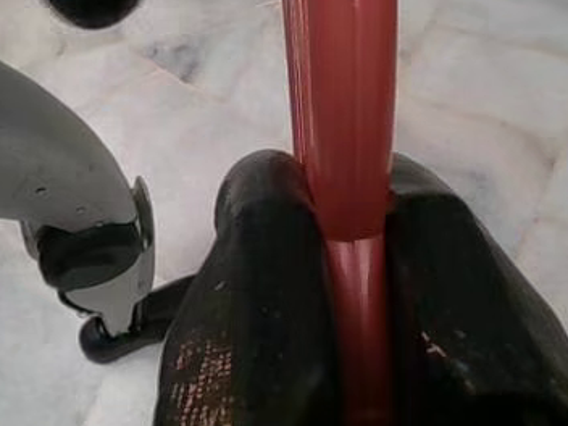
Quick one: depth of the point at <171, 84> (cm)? 93.3
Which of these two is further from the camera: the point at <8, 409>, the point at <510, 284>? point at <8, 409>
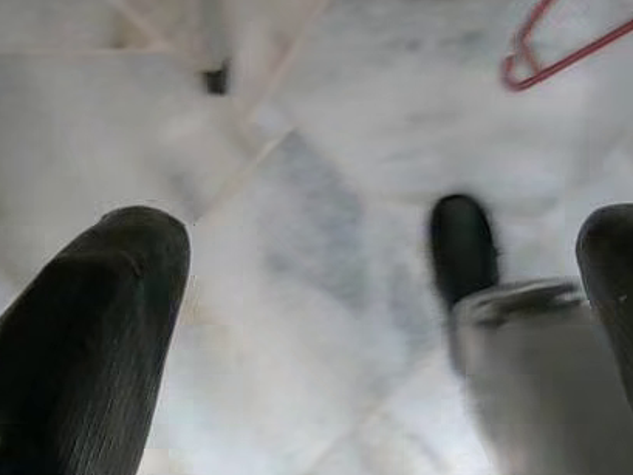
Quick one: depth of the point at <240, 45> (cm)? 64.0
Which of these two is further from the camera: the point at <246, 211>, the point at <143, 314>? point at <246, 211>
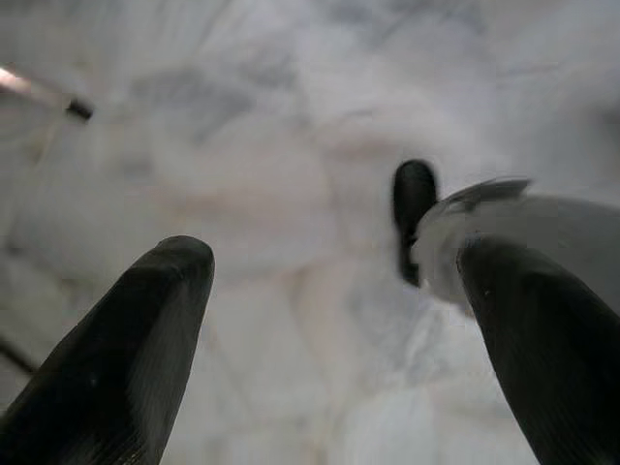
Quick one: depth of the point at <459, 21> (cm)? 58.0
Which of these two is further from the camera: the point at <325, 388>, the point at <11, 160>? point at <11, 160>
